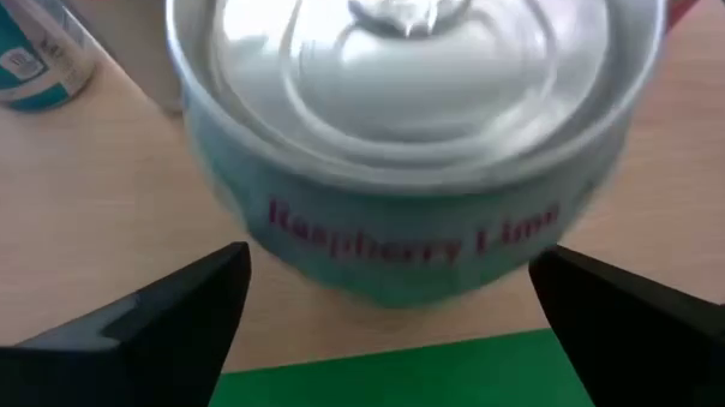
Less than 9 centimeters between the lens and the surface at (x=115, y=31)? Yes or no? No.
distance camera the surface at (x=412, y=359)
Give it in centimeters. 15.1 centimeters, roughly.
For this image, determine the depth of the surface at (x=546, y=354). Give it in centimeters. Depth: 14.9 centimeters.
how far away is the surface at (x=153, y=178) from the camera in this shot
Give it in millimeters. Looks like 174 millimeters.
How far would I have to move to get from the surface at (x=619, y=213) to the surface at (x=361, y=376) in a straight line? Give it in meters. 0.123 meters
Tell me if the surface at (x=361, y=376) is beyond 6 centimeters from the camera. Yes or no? Yes.
